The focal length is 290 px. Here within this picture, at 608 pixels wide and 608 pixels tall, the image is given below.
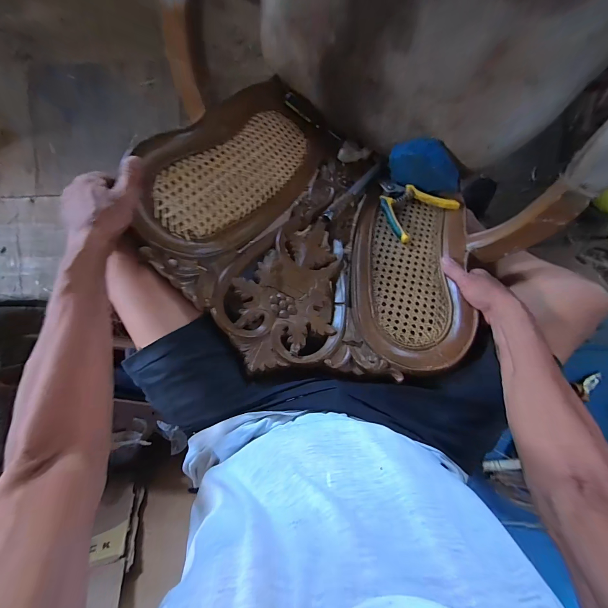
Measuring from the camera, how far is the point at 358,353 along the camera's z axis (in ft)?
1.49

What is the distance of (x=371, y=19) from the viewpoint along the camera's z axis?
467mm

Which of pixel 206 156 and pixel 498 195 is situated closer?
pixel 206 156

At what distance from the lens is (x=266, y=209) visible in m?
0.53

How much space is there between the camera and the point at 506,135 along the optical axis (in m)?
0.53

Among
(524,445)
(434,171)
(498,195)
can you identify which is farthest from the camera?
(498,195)

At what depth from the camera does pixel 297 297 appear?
48.4 cm

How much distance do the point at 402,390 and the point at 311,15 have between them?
2.094ft

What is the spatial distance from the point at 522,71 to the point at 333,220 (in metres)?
0.36

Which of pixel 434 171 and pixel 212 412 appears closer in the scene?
pixel 212 412

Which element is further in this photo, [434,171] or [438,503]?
[434,171]

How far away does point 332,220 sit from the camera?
55.7cm

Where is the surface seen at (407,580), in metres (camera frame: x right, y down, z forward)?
(0.063, 0.168, 0.177)

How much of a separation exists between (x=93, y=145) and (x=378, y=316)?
3.412ft

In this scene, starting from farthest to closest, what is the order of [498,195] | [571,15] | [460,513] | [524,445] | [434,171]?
[498,195] > [434,171] > [571,15] > [524,445] > [460,513]

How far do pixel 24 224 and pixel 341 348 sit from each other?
1.03 meters

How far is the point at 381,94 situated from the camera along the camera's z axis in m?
0.54

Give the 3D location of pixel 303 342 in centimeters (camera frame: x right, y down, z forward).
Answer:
(-0.1, 6.1, 46.3)

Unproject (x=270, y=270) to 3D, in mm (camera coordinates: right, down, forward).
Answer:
(-56, -56, 486)

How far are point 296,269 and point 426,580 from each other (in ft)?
1.33

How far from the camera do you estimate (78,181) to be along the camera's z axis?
358 mm

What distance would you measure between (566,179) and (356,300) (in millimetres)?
329

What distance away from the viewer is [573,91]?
18.42 inches
